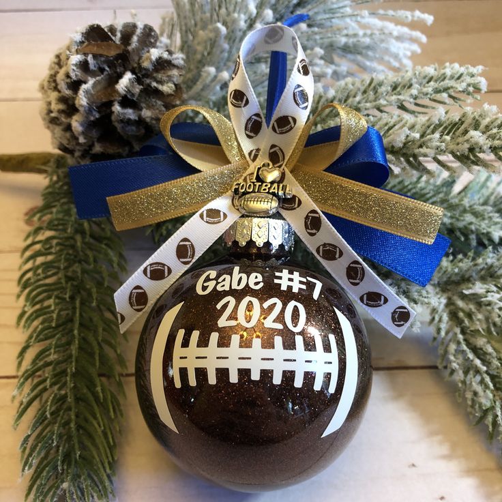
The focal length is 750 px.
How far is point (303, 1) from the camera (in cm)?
30.8
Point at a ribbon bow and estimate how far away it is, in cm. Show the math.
Location: (297, 174)
Endpoints: (70, 172), (441, 210)
Apparent size = sqrt((441 - 70)^2 + (210 - 172)^2) = 373 px
Actual size ≈ 12.9 cm
Depth = focal length * actual size / apparent size = 750 * 12.9 / 373 = 25.9 cm
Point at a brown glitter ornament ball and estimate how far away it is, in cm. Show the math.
Location: (254, 370)
Endpoints: (252, 490), (254, 243)
Apparent size = sqrt((254 - 252)^2 + (490 - 243)^2) = 247 px
Actual size ≈ 7.8 cm
Depth = focal length * actual size / apparent size = 750 * 7.8 / 247 = 23.7 cm
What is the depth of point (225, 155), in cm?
27.3
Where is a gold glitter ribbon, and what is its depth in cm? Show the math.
Location: (298, 163)
Endpoints: (107, 198), (440, 209)
Apparent size = sqrt((440 - 107)^2 + (209 - 198)^2) = 333 px
Actual size ≈ 11.6 cm
Depth = focal length * actual size / apparent size = 750 * 11.6 / 333 = 26.1 cm
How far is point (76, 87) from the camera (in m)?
0.28
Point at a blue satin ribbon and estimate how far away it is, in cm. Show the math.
Location: (347, 167)
Endpoints: (71, 167), (448, 241)
Apparent size = sqrt((448 - 71)^2 + (241 - 167)^2) = 384 px
Actual size ≈ 13.9 cm
Depth = focal length * actual size / apparent size = 750 * 13.9 / 384 = 27.1 cm
